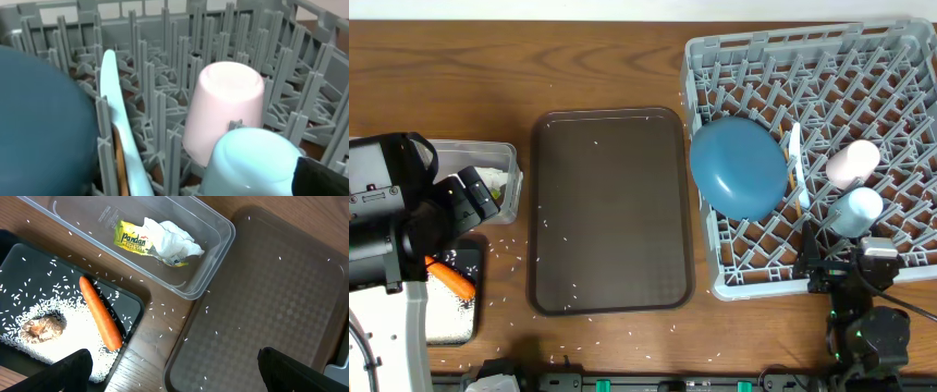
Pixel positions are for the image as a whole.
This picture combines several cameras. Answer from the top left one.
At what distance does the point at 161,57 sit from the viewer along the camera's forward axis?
0.469m

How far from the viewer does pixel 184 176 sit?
284mm

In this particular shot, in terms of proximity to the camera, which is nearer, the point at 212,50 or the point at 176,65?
the point at 176,65

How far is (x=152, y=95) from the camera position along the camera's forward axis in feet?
1.060

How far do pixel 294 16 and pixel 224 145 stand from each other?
0.369 m

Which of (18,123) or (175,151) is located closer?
(18,123)

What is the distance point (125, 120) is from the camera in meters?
0.277

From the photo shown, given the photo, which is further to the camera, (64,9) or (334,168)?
(64,9)

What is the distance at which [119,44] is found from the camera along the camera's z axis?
1.632 feet

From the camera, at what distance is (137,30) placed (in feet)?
1.324

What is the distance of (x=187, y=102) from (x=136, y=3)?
0.208 meters

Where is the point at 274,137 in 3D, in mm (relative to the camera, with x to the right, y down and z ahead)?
(66, 26, 202)

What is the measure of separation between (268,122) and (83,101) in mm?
217

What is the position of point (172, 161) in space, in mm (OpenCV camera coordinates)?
(-2, 52, 239)

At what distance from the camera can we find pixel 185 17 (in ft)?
1.648

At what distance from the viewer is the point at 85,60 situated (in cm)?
46.7

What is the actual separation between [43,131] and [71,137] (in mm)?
22
